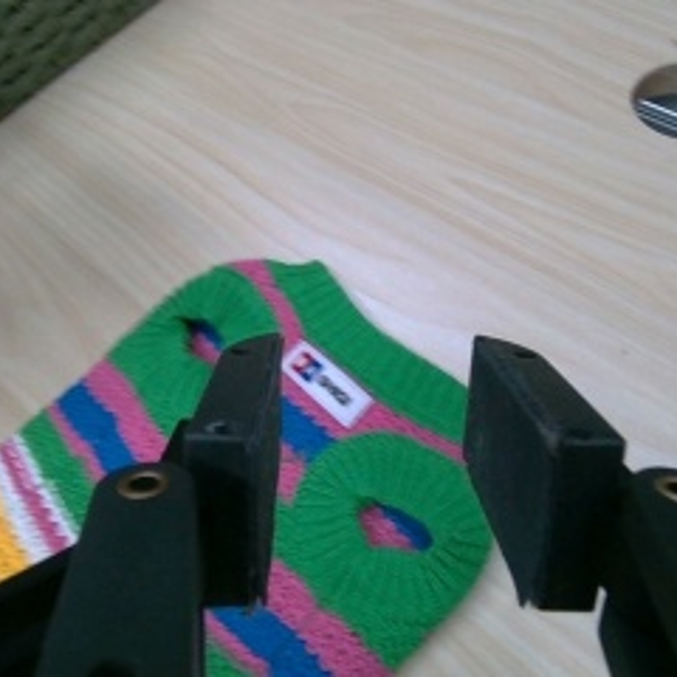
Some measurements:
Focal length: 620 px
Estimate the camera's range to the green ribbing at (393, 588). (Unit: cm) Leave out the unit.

18.9

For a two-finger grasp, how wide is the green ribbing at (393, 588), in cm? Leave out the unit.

6.4

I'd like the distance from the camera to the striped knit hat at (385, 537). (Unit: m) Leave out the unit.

0.205

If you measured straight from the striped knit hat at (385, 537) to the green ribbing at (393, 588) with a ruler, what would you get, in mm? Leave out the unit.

19

